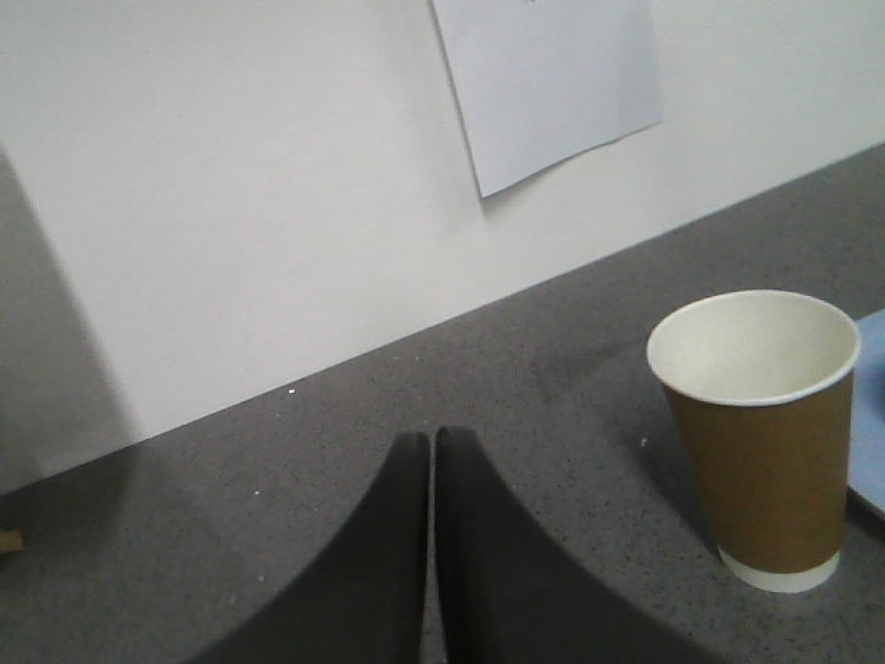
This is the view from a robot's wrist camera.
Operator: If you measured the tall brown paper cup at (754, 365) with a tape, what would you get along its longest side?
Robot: Best guess, 144 mm.
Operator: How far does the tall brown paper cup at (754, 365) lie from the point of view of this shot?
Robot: Looks like 350 mm.
